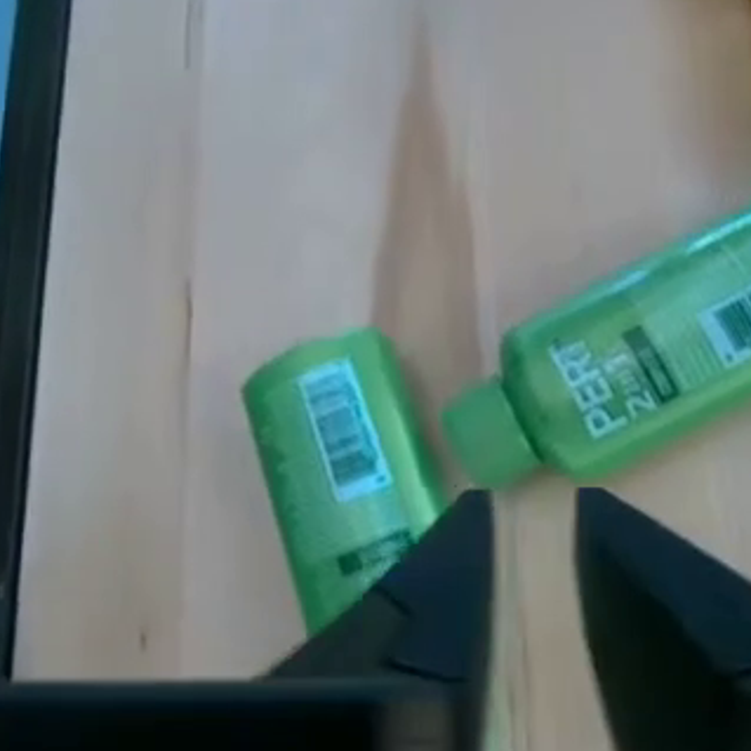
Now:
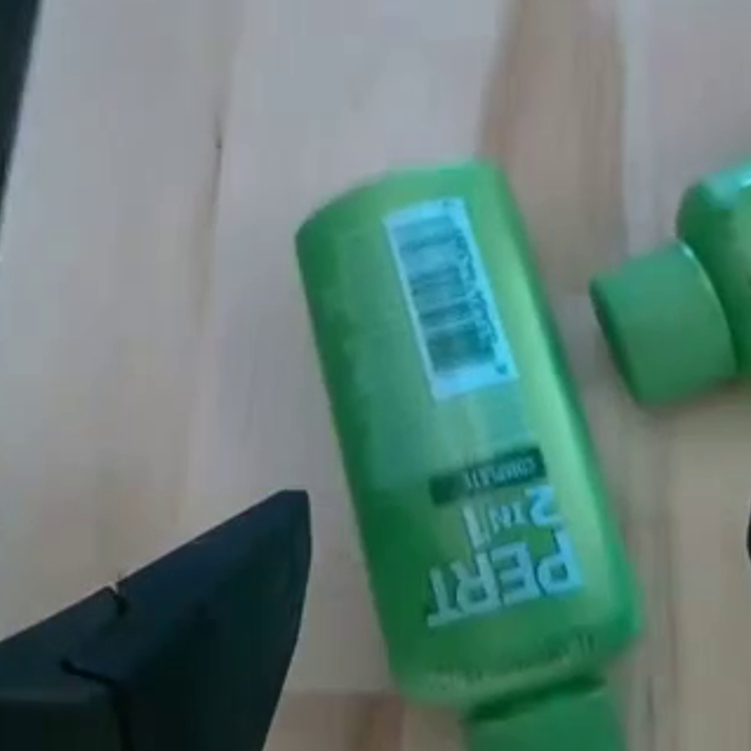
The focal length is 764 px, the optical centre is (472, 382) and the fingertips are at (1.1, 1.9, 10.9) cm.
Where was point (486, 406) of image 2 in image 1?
[371, 505]
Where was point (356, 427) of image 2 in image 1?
[289, 522]
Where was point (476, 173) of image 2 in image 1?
[361, 336]
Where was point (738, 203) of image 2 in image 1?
[528, 351]
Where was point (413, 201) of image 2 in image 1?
[316, 363]
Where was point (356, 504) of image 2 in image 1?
[294, 576]
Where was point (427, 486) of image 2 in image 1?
[336, 562]
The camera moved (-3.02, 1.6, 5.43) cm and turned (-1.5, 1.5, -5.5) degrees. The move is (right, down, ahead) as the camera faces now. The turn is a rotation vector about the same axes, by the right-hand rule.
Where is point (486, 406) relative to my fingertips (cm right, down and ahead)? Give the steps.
Same point in image 1: (371, 505)
Lens distortion: small
Corrected for the turn = (371, 505) rotated by (1.5, -1.5, 5.5) degrees = (341, 474)
Disparity in x = 341 - 486 = -145 px
Pixels from centre = 341 - 472 = -131 px
Depth = (focal length · move right - pixels from centre · move ahead) / disparity = (764 · (-3.02) - (-131) · 5.43) / (-145) = (-2307.28 - (-711.33)) / (-145) = -1595.95 / (-145) = 11.0 cm
Right of the camera = (x - centre x) · depth / focal length = (486 - 472) · 11.0 / 764 = 0.2 cm
Down from the camera = (y - centre y) · depth / focal length = (406 - 382) · 11.0 / 764 = 0.3 cm
Offset = (right, down, depth) - fingertips = (0.2, 0.3, 11.0) - (1.1, 1.9, 10.9) = (-0.9, -1.6, 0.1) cm
Would the fingertips close on that exact spot? maybe
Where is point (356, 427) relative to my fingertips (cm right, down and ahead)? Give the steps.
Same point in image 1: (289, 522)
Lens distortion: small
Corrected for the turn = (289, 522) rotated by (1.5, -1.5, 5.5) degrees = (257, 483)
Disparity in x = 257 - 356 = -99 px
Pixels from centre = 257 - 472 = -215 px
Depth = (focal length · move right - pixels from centre · move ahead) / disparity = (764 · (-3.02) - (-215) · 5.43) / (-99) = (-2307.28 - (-1167.45)) / (-99) = -1139.83 / (-99) = 11.5 cm
Right of the camera = (x - centre x) · depth / focal length = (356 - 472) · 11.5 / 764 = -1.7 cm
Down from the camera = (y - centre y) · depth / focal length = (427 - 382) · 11.5 / 764 = 0.7 cm
Offset = (right, down, depth) - fingertips = (-1.7, 0.7, 11.5) - (1.1, 1.9, 10.9) = (-2.8, -1.2, 0.6) cm
Would the fingertips close on that exact spot? maybe
